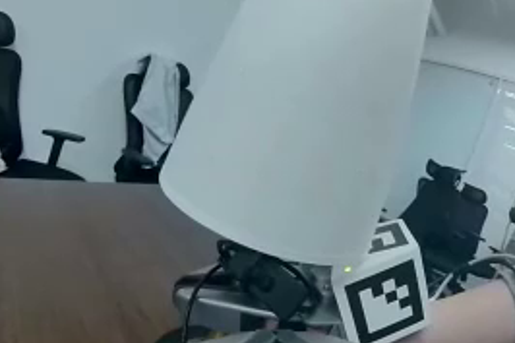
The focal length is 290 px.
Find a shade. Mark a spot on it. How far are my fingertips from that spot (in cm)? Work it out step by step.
Where the fingertips would meet: at (291, 321), depth ~ 11.0 cm
Shade: at (291, 140), depth ~ 13.4 cm
Ahead = object depth - fingertip depth = 13.4 - 11.0 = 2.4 cm
Right of the fingertips ~ 0.1 cm
Down from the fingertips ~ -7.5 cm
Distance = sqrt(ahead**2 + right**2 + down**2) = sqrt(2.4**2 + 0.1**2 + (-7.5)**2) = 7.9 cm
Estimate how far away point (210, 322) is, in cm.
21.0
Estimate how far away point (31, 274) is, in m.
0.307
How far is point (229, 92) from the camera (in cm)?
14.3
